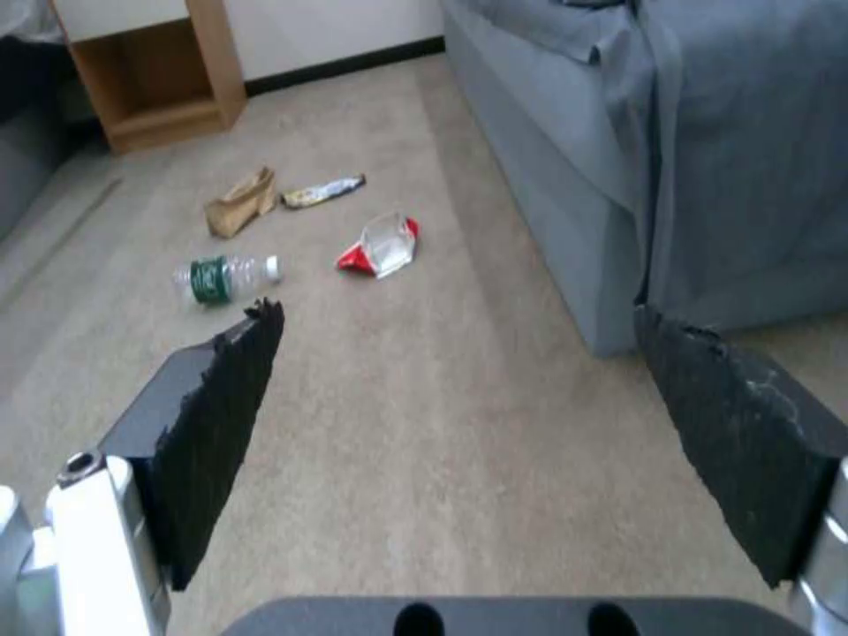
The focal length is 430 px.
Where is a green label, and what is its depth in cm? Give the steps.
Position in the image: (208, 272)
Edges: (191, 282), (224, 279)
Size in the image = sqrt((224 - 191)^2 + (282 - 279)^2) = 33 px
Actual size: about 5.5 cm
Depth = focal length * actual size / size in the image = 430 * 5.5 / 33 = 71.7 cm
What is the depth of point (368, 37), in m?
1.714
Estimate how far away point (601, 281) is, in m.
0.501
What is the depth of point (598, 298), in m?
0.516
